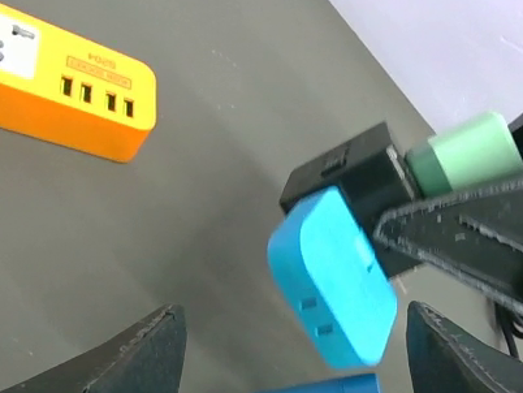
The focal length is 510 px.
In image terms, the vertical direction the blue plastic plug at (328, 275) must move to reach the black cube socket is up.
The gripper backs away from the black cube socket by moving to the left.
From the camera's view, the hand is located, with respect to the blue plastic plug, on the left.
